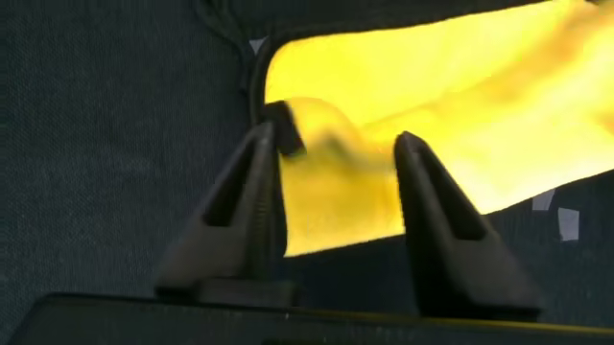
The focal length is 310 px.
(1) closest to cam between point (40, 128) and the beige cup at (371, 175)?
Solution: Not found.
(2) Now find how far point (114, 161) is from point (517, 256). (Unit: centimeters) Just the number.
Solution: 29.0
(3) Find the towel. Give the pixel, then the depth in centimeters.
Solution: (460, 86), 21.6 centimeters
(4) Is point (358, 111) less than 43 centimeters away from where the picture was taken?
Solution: Yep.
